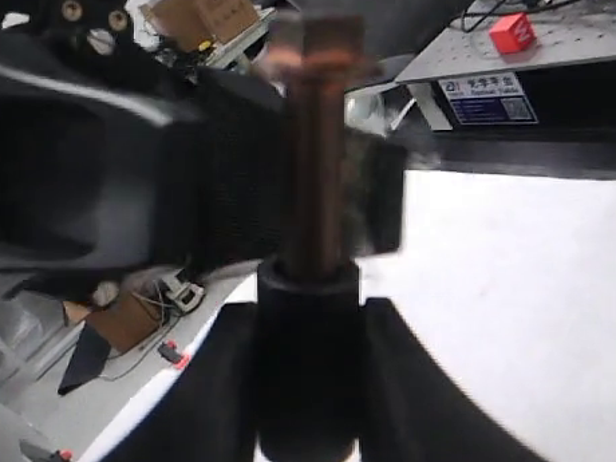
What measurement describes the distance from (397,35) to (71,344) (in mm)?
2119

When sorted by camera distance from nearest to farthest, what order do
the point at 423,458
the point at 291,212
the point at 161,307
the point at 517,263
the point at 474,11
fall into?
the point at 423,458
the point at 291,212
the point at 517,263
the point at 474,11
the point at 161,307

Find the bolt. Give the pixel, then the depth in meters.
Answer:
[314,151], 0.100 meters

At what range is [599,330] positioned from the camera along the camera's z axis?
17.48 inches

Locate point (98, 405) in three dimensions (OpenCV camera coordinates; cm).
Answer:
(-75.8, 62.5, 245.2)

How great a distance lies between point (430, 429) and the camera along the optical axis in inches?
3.36

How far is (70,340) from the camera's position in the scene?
2.99 m

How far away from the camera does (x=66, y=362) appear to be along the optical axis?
2.90 m

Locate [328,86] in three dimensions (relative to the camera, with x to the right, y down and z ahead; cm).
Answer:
(0.3, -2.1, 9.6)

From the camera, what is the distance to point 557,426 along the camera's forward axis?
1.347 ft

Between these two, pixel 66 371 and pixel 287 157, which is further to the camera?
pixel 66 371

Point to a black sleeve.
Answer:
(308,372)

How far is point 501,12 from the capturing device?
778 millimetres

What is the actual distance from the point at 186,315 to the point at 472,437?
2556mm

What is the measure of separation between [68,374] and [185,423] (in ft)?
9.49

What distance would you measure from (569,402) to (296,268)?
0.36 metres

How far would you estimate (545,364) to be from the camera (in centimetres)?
44.8

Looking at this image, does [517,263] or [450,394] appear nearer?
[450,394]

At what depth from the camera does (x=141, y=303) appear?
8.385 ft
